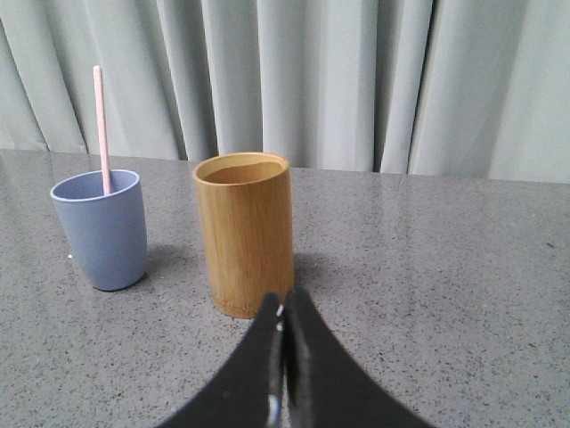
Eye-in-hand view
Q: From the spot at pixel 16,66, how far is the spot at pixel 57,128?
(A) 23.5 centimeters (B) 12.6 centimeters
A: (B)
Q: Give the depth of the spot at pixel 541,357 relative to the camera.
(A) 75.4 centimeters (B) 49.9 centimeters (C) 33.0 centimeters (D) 113.9 centimeters
A: (C)
Q: The spot at pixel 551,336 and the spot at pixel 166,37: distance?
(A) 65.6 centimeters (B) 116.9 centimeters (C) 208.6 centimeters (D) 36.7 centimeters
A: (A)
Q: What's the distance to the spot at pixel 551,336 from the camera position?
(A) 55.8 centimeters (B) 34.9 centimeters
A: (B)
Q: How far does the spot at pixel 16,66 lie from the point of view of this shot?
(A) 80.7 centimeters (B) 160.2 centimeters (C) 318.4 centimeters (D) 40.6 centimeters
A: (A)
Q: Estimate depth: the spot at pixel 132,58.
(A) 39.2 centimeters (B) 73.9 centimeters
A: (B)
Q: The spot at pixel 57,128 vs the spot at pixel 166,37: is the first one farther from the camera?
(A) No (B) Yes
A: (B)
